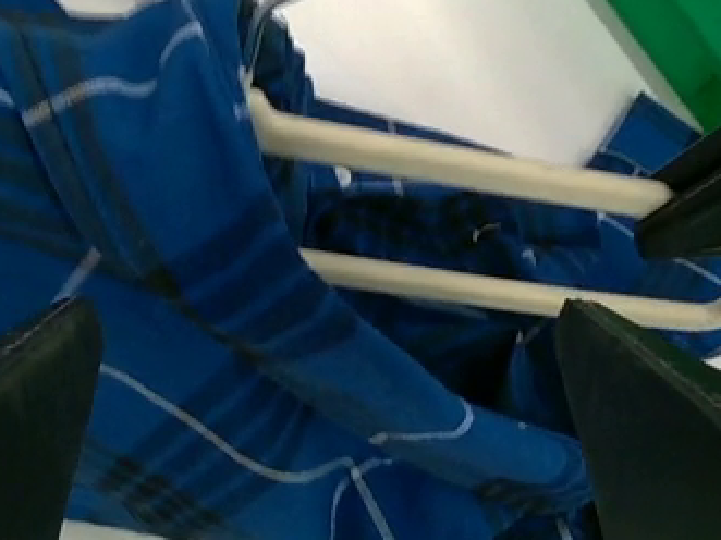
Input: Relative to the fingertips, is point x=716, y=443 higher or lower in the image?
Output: lower
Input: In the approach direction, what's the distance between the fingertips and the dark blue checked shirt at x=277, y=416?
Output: around 1.5 inches
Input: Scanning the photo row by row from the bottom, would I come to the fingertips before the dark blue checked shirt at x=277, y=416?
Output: no
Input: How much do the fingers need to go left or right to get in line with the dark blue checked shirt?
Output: 0.7 inches left
